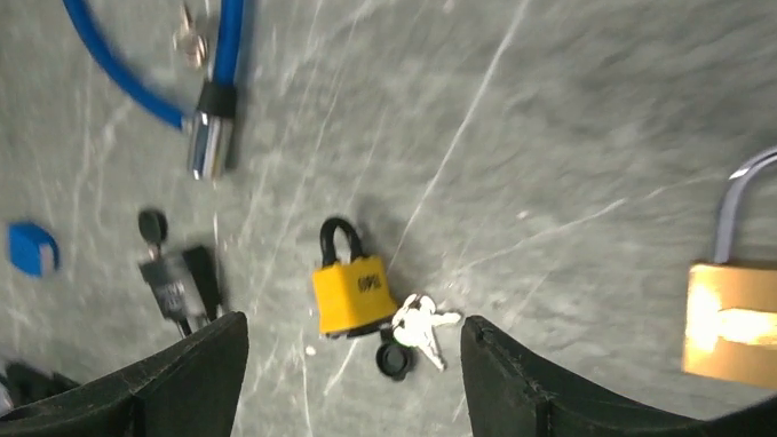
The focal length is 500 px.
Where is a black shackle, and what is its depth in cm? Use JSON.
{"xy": [335, 222], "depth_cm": 28.2}
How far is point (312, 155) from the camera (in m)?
0.301
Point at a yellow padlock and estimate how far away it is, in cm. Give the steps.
Pixel: (356, 306)
Endpoints: (343, 218), (361, 334)
Size in pixels = √((361 − 343)² + (334 − 218)²) = 117 px
Actual size ≈ 6.6 cm
Depth = focal length × actual size ÷ size in pixels = 500 × 6.6 ÷ 117 = 28.2 cm
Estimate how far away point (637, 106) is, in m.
0.213
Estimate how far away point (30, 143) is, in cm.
44.5
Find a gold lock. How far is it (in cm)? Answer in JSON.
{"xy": [767, 314], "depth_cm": 19.6}
